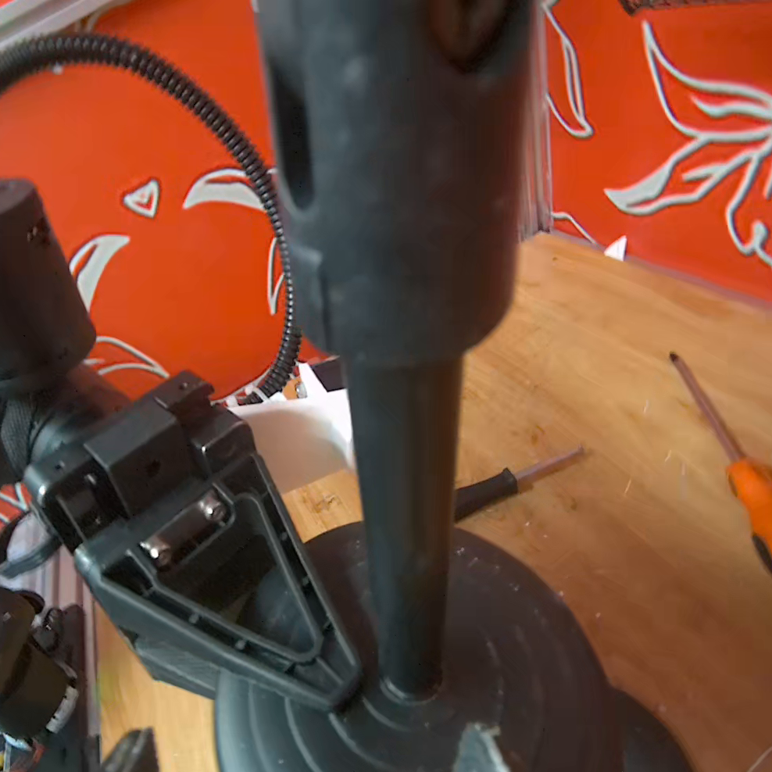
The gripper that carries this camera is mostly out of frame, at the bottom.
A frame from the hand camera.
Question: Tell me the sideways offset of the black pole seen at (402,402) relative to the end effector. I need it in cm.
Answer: Right: 1.1 cm

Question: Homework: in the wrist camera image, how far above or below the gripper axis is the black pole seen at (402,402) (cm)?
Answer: Up: 6.3 cm

